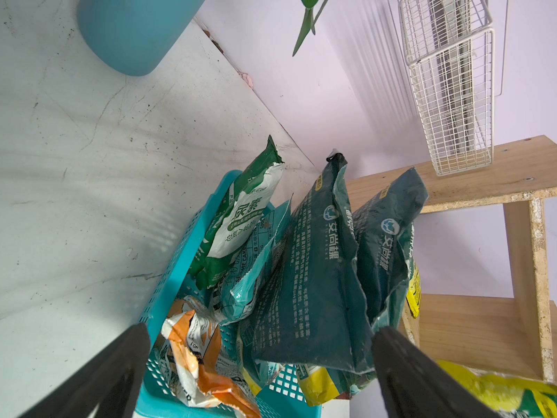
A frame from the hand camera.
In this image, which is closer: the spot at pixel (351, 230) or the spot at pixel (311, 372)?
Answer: the spot at pixel (351, 230)
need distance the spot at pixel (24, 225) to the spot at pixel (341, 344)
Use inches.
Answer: around 12.0 inches
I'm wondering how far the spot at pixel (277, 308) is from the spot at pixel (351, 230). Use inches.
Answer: around 4.1 inches
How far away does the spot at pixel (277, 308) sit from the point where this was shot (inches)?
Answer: around 9.4 inches
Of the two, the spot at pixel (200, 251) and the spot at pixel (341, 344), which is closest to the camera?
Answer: the spot at pixel (341, 344)
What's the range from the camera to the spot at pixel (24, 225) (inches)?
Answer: around 8.5 inches
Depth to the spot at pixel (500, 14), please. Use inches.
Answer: around 15.3 inches
